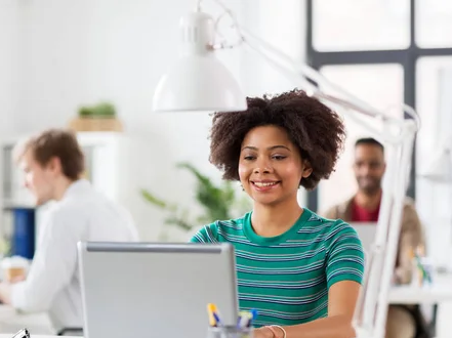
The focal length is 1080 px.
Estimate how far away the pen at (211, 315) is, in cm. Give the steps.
Opposite edges: (211, 303), (211, 326)
True size parallel to the image plane ≈ 4.8 cm
Apparent size = 326 − 303 = 23 px
Distance = focal length × true size ÷ apparent size = 1080 × 4.8 ÷ 23 = 225.4 cm
